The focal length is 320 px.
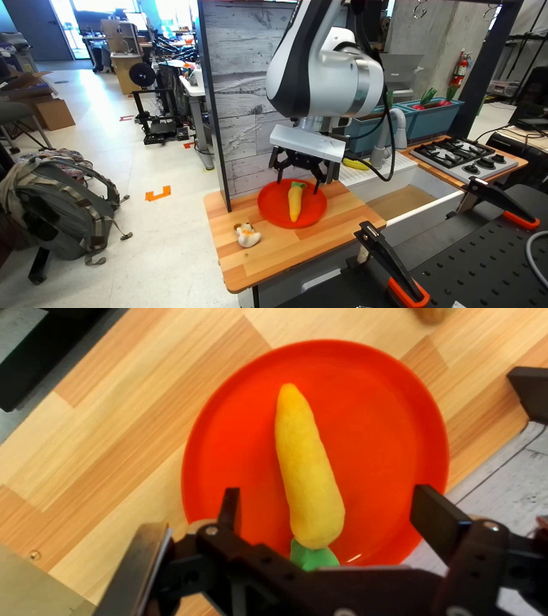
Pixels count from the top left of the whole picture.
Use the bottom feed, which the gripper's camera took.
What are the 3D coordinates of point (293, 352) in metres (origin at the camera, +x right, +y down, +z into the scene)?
(0.012, -0.069, 0.197)

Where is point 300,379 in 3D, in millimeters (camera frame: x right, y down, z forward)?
(17, -55, 208)

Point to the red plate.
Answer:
[378,427]

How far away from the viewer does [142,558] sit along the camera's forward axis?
96 millimetres

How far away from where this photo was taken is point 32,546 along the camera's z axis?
0.223 meters

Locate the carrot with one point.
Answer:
(309,466)

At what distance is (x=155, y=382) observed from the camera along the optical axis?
0.667 ft

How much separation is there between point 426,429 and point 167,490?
19.0 cm

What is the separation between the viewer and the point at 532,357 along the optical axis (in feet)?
0.747

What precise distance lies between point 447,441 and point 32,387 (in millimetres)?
844

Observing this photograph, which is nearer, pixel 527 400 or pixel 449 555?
pixel 449 555

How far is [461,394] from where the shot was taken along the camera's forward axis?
23.0 centimetres

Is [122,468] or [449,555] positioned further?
[122,468]

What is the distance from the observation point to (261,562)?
0.089m

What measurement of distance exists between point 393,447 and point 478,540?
13.4 centimetres

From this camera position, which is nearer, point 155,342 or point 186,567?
point 186,567

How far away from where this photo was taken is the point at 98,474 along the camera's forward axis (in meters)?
0.216

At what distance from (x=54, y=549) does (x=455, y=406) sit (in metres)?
0.309

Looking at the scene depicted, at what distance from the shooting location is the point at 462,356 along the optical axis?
0.727 feet
